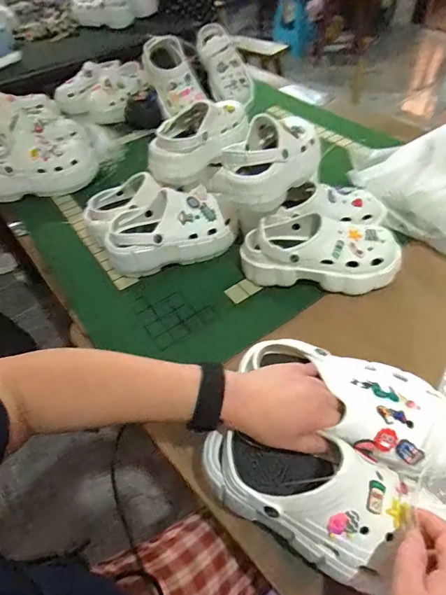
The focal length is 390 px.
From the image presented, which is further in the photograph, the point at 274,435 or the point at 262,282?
the point at 262,282

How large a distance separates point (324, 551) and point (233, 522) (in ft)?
0.426

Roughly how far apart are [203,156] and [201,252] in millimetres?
174

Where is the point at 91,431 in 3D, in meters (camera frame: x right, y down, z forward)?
(-0.386, 0.394, 1.160)

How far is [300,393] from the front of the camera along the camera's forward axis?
39.8 centimetres

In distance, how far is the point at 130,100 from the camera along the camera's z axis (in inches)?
42.53

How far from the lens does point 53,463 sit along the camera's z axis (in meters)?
1.106

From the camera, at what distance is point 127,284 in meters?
0.706

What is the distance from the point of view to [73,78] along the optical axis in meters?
1.129

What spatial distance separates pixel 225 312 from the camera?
67.2cm

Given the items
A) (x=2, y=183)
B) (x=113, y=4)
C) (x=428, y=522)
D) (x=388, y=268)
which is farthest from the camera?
(x=113, y=4)

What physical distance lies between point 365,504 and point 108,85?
116.4 cm

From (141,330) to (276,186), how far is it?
32.2cm

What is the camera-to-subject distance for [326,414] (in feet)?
1.285

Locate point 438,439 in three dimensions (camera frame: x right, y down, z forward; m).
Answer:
(0.218, 0.143, 0.398)

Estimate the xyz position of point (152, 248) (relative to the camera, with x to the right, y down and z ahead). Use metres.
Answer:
(-0.120, -0.083, 0.674)

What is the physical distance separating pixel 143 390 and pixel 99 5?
59.74 inches

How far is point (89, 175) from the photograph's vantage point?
88.4cm

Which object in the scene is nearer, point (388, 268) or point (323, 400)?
point (323, 400)

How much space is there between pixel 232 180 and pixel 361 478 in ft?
1.516

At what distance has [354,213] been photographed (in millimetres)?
704

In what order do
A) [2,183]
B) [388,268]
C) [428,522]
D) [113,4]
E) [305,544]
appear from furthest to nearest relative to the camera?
[113,4] → [2,183] → [388,268] → [305,544] → [428,522]
